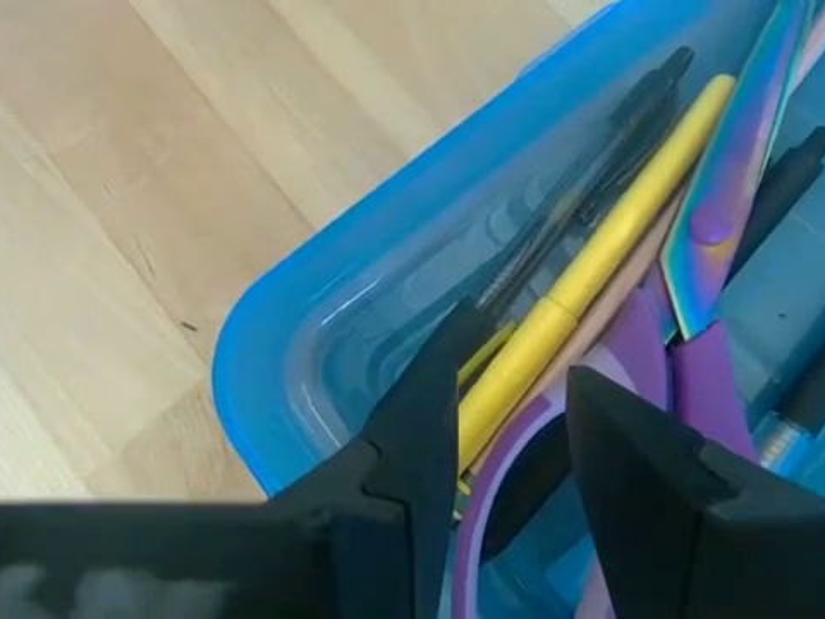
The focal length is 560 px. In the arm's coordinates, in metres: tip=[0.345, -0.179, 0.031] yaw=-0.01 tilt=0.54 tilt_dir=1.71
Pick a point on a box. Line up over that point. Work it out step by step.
Box: at (279, 368)
Going straight down, the gripper lands at: (509, 402)
Error right in the image ≈ -0.059 m
Error up in the image ≈ 0.008 m
Image right, in the arm's axes = (cos(yaw), sin(yaw)) = (cos(-0.01), sin(-0.01)) = (1.000, -0.010)
Image up, in the arm's axes = (-sin(yaw), cos(yaw)) = (0.010, 1.000)
Move = error right × image right + error up × image up = -0.059 × (1.000, -0.010) + 0.008 × (0.010, 1.000) = (-0.059, 0.009) m
Goal = tip + move = (0.345, -0.179) + (-0.059, 0.009) = (0.286, -0.170) m
Distance to move = √((-0.059)² + 0.009²) = 0.060 m
Lined up before the move (within 0.02 m)? 0.060 ≥ 0.02, so no
